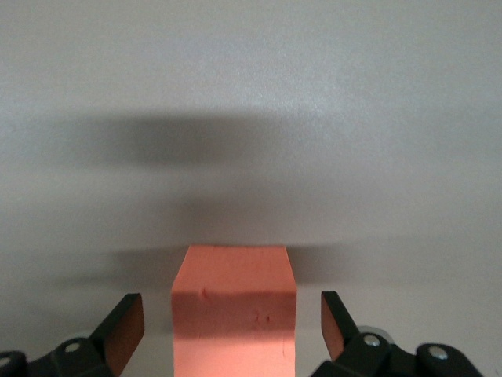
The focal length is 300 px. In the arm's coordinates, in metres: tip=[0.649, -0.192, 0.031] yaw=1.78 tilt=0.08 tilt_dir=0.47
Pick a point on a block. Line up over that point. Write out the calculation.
Block: at (233, 310)
Going straight down, the gripper lands at: (233, 300)
Offset right in the image ≈ 0.001 m
Offset up in the image ≈ 0.005 m (measured in the arm's xy plane; from this camera angle, the point appears below the landing spot)
Image right, in the arm's axes = (cos(yaw), sin(yaw)) = (cos(1.78), sin(1.78)) = (-0.208, 0.978)
Image up, in the arm's axes = (-sin(yaw), cos(yaw)) = (-0.978, -0.208)
Move = offset right × image right + offset up × image up = 0.001 × (-0.208, 0.978) + 0.005 × (-0.978, -0.208) = (-0.005, 0.000) m
Goal = tip + move = (0.649, -0.192) + (-0.005, 0.000) = (0.644, -0.192) m
Distance to move = √((-0.005)² + 0.000²) = 0.005 m
Lined up already (within 0.02 m)? 0.005 < 0.02, so yes
